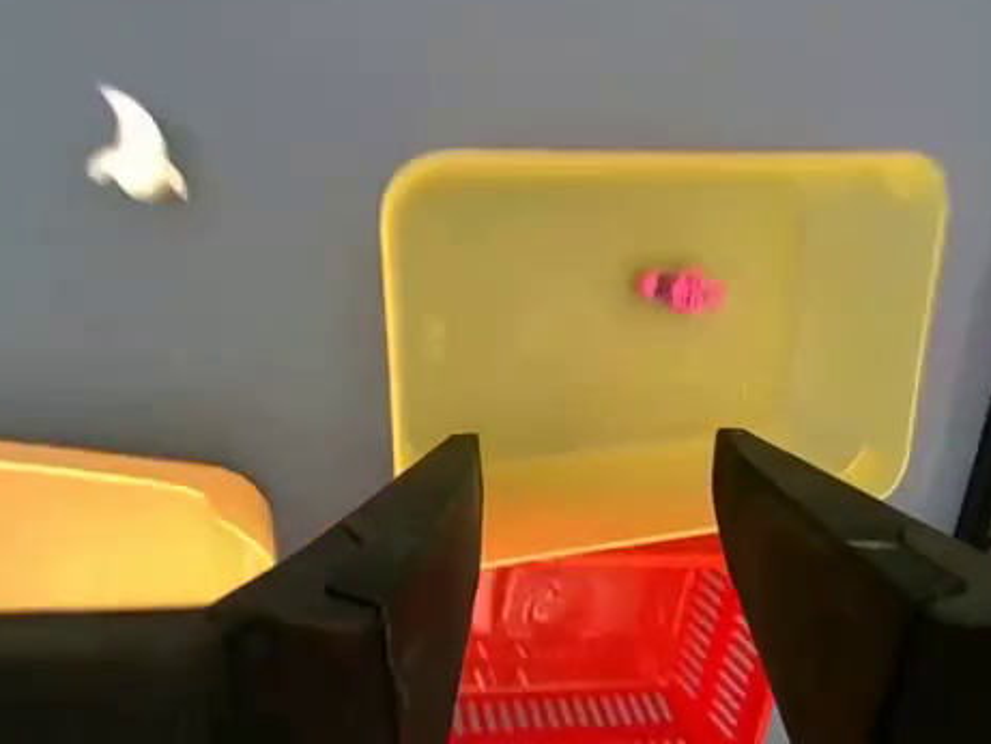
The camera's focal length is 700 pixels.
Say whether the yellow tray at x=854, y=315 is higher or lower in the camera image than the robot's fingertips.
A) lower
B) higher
B

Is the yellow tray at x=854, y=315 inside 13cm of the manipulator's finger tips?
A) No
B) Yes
A

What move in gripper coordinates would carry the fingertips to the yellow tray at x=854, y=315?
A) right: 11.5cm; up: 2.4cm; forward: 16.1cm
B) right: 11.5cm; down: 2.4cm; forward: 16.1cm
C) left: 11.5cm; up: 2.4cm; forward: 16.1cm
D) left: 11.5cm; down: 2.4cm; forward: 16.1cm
B

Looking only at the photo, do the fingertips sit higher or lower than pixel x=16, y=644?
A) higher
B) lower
A

